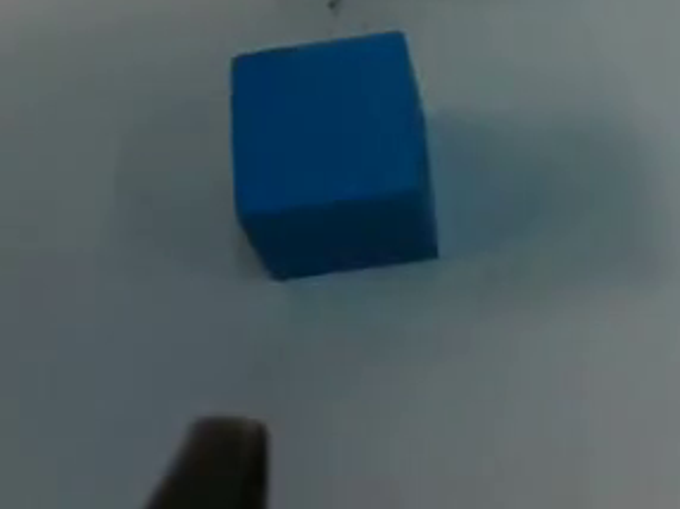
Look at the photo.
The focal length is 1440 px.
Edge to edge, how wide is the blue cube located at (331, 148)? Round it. 5 cm
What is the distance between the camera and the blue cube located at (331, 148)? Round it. 37 cm
